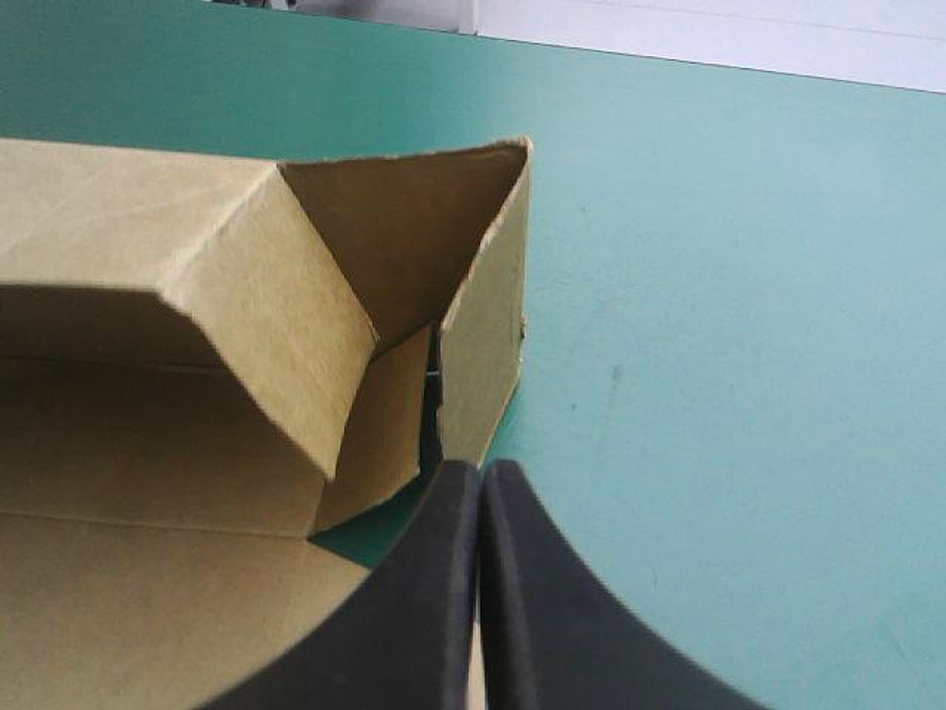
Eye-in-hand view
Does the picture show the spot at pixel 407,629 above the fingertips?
No
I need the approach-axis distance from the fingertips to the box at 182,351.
27.1 centimeters
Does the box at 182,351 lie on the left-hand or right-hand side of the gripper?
Left
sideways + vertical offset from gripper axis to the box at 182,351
Left 16.2 centimeters and down 8.6 centimeters
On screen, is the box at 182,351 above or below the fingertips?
Above
